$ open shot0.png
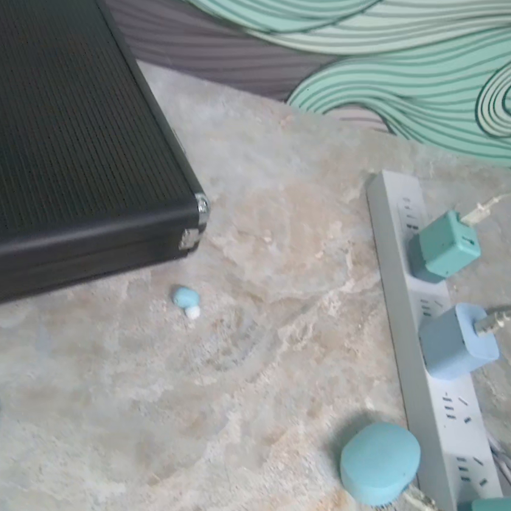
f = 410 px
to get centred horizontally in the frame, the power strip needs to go left.
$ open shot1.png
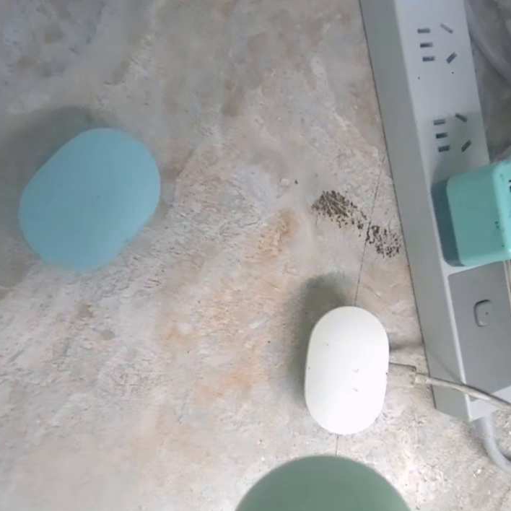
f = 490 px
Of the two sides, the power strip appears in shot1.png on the right.
